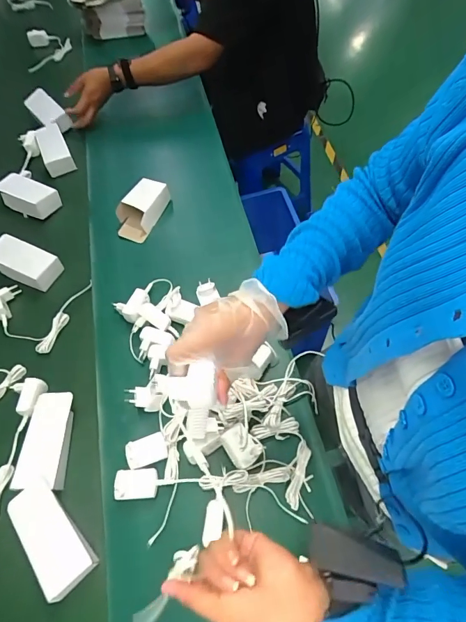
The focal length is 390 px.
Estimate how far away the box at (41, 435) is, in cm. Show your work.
Endpoints: (68, 391), (52, 489)
Real size ≈ 15.7 cm
Apparent size = √((68 - 52)² + (489 - 391)²) = 99 px
Depth = focal length · real size / apparent size = 390 · 15.7 / 99 = 61.8 cm
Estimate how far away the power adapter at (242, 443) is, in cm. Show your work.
Endpoints: (226, 429), (255, 463)
Real size ≈ 6.7 cm
Apparent size = √((255 - 226)² + (463 - 429)²) = 45 px
Depth = focal length · real size / apparent size = 390 · 6.7 / 45 = 58.1 cm
